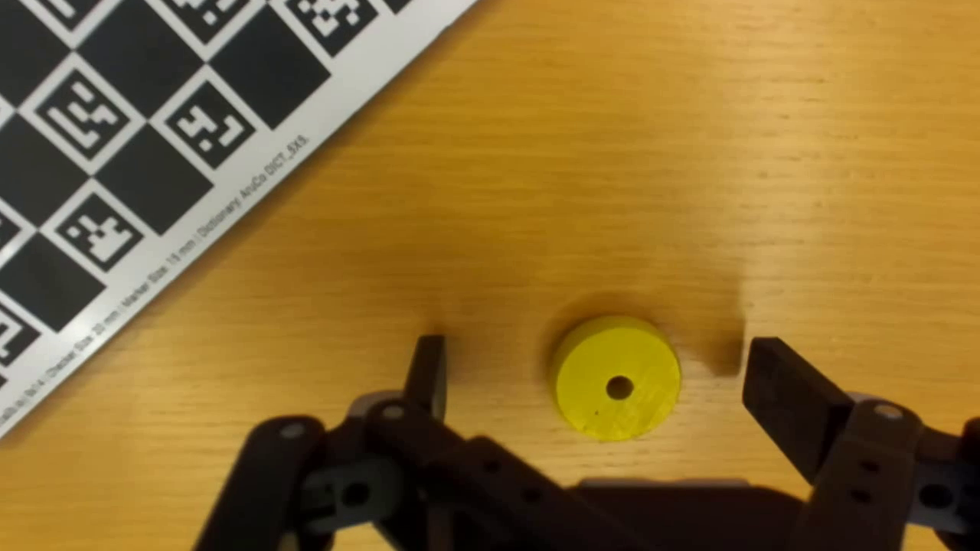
The small round yellow disc is approximately 4 centimeters in width.
The estimated depth of the small round yellow disc from the camera is 16 centimeters.
